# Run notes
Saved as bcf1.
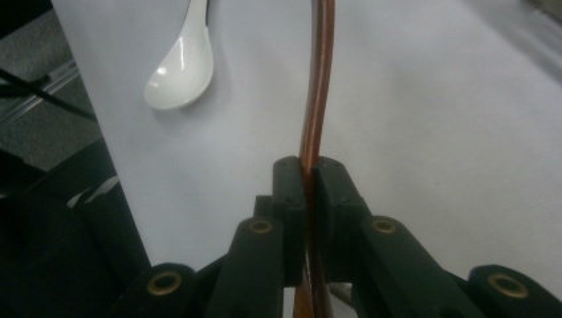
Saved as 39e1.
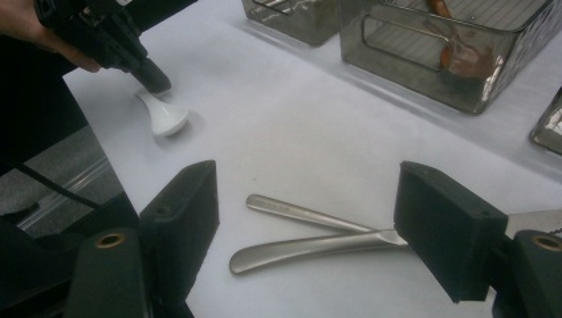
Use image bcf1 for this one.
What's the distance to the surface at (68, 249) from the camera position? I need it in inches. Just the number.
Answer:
8.0
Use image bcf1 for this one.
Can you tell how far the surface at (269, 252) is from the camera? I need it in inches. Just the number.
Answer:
2.4
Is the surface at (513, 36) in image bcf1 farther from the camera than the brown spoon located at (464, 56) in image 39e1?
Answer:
No.
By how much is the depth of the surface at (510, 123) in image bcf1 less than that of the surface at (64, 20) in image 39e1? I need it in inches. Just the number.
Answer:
4.1
